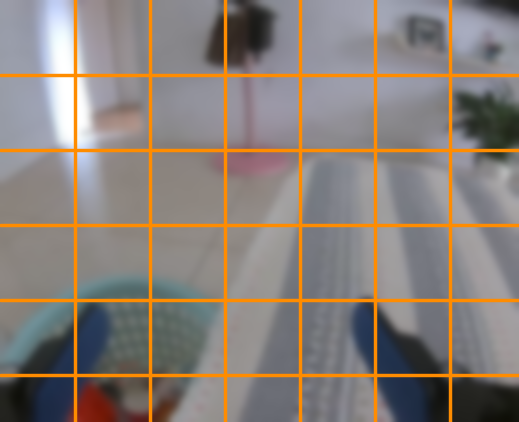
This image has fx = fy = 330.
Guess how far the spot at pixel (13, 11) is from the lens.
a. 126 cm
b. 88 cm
a. 126 cm

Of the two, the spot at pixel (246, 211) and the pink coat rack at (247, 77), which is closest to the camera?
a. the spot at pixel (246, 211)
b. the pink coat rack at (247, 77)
a. the spot at pixel (246, 211)

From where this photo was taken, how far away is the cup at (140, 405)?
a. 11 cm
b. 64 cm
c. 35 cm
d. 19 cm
c. 35 cm

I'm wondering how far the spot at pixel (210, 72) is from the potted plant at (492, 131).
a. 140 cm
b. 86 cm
a. 140 cm

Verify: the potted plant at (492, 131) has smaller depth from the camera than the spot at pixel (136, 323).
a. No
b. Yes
a. No

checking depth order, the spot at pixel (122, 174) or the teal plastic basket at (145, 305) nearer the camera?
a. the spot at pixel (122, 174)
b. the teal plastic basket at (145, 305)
b. the teal plastic basket at (145, 305)

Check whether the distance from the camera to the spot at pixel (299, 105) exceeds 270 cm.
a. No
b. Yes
a. No

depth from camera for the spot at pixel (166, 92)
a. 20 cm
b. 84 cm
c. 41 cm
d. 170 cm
d. 170 cm

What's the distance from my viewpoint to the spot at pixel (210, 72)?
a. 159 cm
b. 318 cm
a. 159 cm

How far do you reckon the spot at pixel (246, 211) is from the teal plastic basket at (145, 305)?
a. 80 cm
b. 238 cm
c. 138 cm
a. 80 cm

